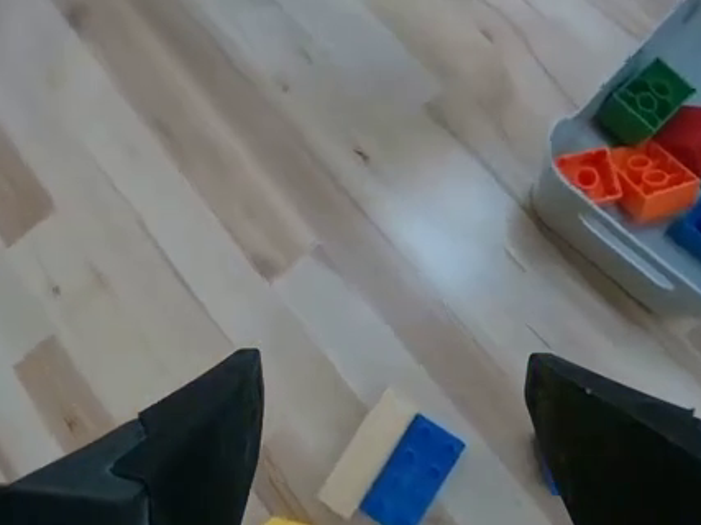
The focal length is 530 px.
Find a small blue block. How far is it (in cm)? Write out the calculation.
Position in the image: (427, 451)
Opposite edges: (388, 462), (437, 492)
Apparent span = √((437 - 388)² + (492 - 462)²) = 57 px
Real span ≈ 3.2 cm
Depth = focal length × real span / apparent span = 530 × 3.2 / 57 = 29.8 cm
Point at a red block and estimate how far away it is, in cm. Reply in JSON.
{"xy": [693, 136], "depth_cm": 31.0}
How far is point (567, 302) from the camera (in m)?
0.32
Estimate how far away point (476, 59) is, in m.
0.36
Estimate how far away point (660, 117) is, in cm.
31.7
